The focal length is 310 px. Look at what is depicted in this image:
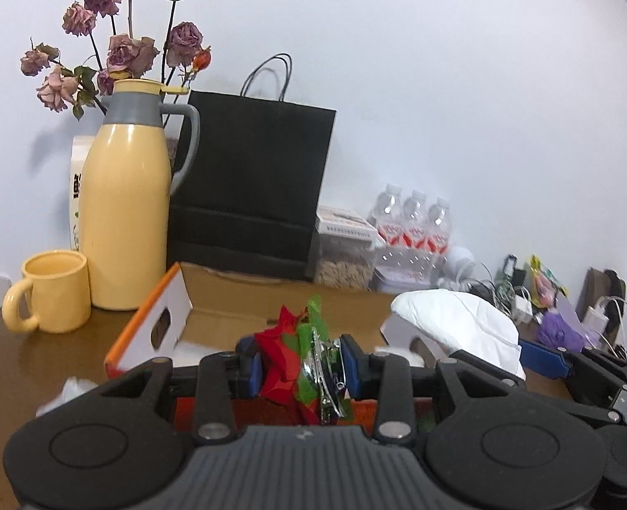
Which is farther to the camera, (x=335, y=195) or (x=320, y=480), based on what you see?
(x=335, y=195)

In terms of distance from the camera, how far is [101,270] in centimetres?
33.7

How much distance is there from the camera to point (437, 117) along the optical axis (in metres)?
0.600

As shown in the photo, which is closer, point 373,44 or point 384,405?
point 384,405

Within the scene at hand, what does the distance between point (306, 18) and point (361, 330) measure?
60.9 centimetres

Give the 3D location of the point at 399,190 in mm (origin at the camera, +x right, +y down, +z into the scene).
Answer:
(174, -131, 603)

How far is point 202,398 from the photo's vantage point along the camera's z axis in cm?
7.1

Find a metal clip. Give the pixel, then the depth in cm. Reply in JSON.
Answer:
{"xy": [318, 360], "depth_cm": 12.0}

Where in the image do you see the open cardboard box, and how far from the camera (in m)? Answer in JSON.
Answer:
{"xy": [163, 319], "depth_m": 0.303}

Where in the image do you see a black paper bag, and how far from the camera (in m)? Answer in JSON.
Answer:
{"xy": [249, 187], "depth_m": 0.493}

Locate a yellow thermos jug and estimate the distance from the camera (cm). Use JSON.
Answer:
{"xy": [125, 211], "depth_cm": 33.4}

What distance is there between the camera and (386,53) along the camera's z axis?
54.4cm

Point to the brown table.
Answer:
(39,360)

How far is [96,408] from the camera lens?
0.180 feet

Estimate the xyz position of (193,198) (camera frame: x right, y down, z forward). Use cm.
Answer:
(-20.1, -9.5, 48.5)

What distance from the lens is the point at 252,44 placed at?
50.5 cm

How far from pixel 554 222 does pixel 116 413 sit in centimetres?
103.8

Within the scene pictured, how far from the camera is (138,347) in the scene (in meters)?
0.233

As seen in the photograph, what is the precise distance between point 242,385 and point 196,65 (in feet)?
1.278

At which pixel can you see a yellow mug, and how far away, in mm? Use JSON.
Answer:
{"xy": [54, 296], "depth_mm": 261}

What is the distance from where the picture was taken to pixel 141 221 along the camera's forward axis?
35.4 cm

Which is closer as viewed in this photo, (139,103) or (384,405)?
(384,405)

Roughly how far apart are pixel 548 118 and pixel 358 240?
72.2 cm
